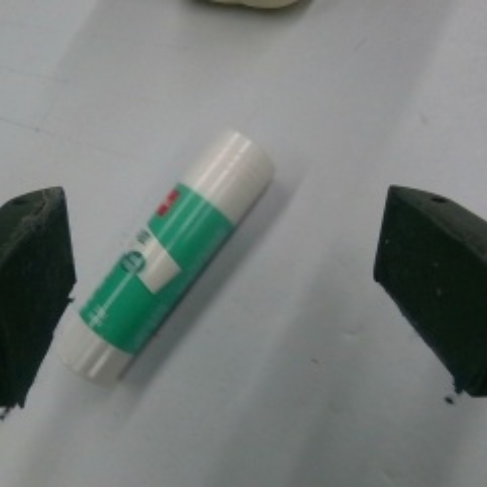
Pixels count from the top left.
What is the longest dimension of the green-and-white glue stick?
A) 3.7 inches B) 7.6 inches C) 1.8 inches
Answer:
A
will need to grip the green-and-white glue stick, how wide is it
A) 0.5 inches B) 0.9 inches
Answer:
B
